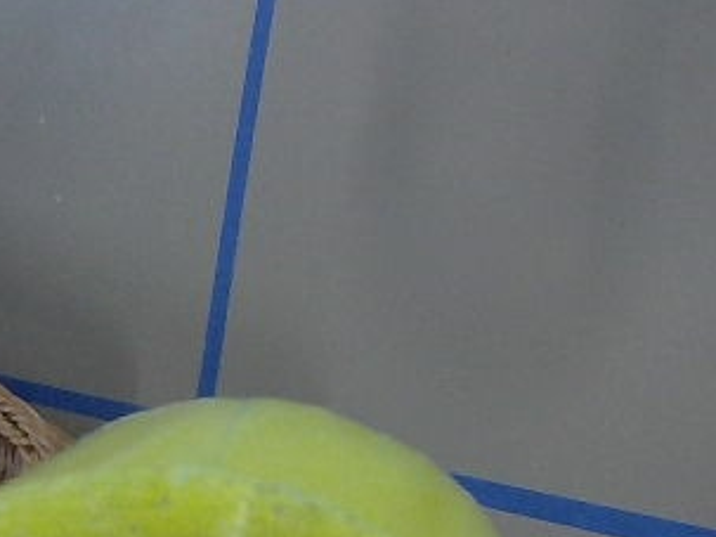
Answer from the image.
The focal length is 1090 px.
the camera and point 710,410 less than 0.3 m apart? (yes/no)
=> no
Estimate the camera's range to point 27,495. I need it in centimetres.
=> roughly 11.9 cm
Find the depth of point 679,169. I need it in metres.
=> roughly 0.404 m
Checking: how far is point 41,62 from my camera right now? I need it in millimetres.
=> roughly 616 mm
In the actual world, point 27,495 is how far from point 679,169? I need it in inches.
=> roughly 13.0 in
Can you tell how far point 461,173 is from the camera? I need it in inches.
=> roughly 17.9 in
